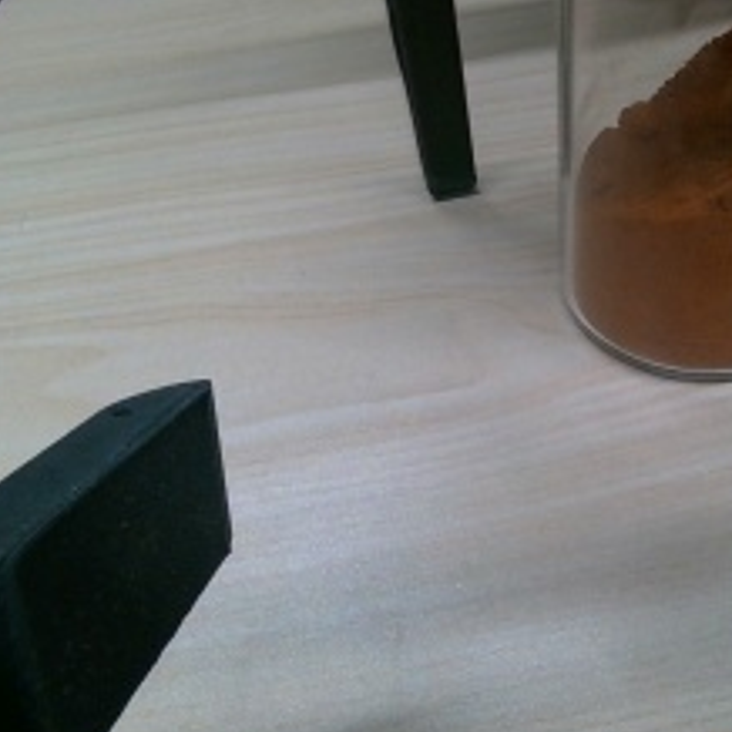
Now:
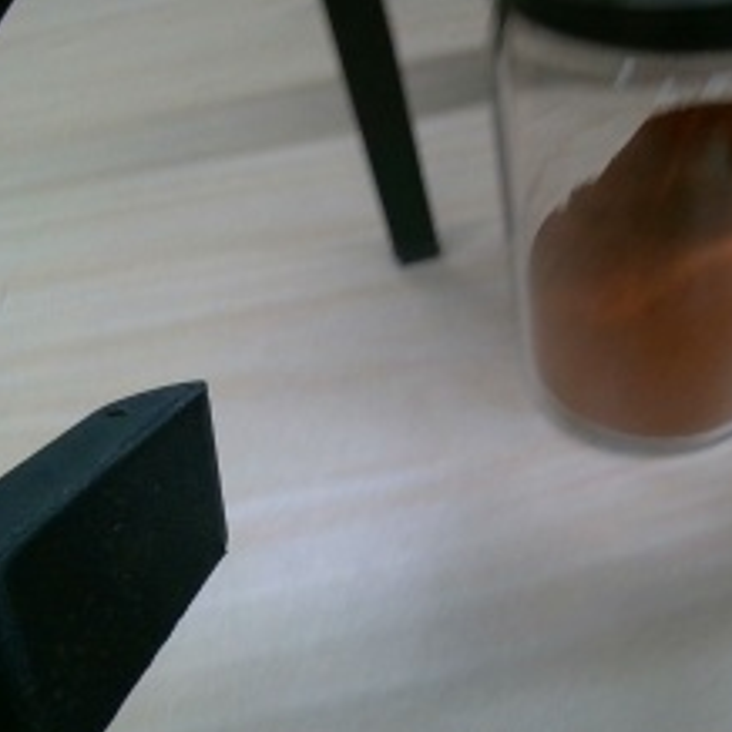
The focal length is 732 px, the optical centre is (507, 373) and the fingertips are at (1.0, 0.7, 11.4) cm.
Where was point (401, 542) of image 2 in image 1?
[434, 462]
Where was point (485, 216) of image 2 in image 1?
[525, 156]
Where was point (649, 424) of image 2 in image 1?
[695, 352]
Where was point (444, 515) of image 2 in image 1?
[480, 436]
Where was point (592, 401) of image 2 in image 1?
[635, 327]
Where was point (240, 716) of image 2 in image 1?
[261, 630]
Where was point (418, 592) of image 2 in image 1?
[450, 511]
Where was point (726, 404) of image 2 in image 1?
out of view
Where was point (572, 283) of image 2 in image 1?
[619, 205]
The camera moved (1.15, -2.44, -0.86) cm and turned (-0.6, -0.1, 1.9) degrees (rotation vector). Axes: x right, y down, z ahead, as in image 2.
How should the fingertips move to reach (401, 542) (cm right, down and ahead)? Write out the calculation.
Same point in image 1: (434, 462)
Lens distortion: small
With the camera's turn undone = (434, 462) rotated by (0.6, 0.1, -1.9) degrees = (438, 457)
Disparity in y = 457 - 542 = -85 px
Pixels from centre = 457 - 373 = 84 px
Depth = (focal length × move down - pixels from centre × move ahead) / disparity = (732 × (-2.44) - 84 × (-0.86)) / (-85) = (-1786.08 - (-72.24)) / (-85) = -1713.84 / (-85) = 20.2 cm
Right of the camera = (x - centre x) × depth / focal length = (401 - 507) × 20.2 / 732 = -2.9 cm
Down from the camera = (y - centre y) × depth / focal length = (542 - 373) × 20.2 / 732 = 4.7 cm
From the fingertips = (right, down, depth) - fingertips = (-2.9, 4.7, 20.2) - (1.0, 0.7, 11.4) = (-3.9, 4.0, 8.8) cm
Is that point where the fingertips would close? no
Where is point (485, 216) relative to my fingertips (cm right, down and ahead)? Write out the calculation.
Same point in image 1: (525, 156)
Lens distortion: small
With the camera's turn undone = (525, 156) rotated by (0.6, 0.1, -1.9) degrees = (519, 147)
Disparity in y = 147 - 216 = -69 px
Pixels from centre = 147 - 373 = -226 px
Depth = (focal length × move down - pixels from centre × move ahead) / disparity = (732 × (-2.44) - (-226) × (-0.86)) / (-69) = (-1786.08 - 194.36) / (-69) = -1980.44 / (-69) = 28.7 cm
Right of the camera = (x - centre x) × depth / focal length = (485 - 507) × 28.7 / 732 = -0.9 cm
Down from the camera = (y - centre y) × depth / focal length = (216 - 373) × 28.7 / 732 = -6.2 cm
From the fingertips = (right, down, depth) - fingertips = (-0.9, -6.2, 28.7) - (1.0, 0.7, 11.4) = (-1.9, -6.9, 17.3) cm
Is that point where the fingertips would close? no
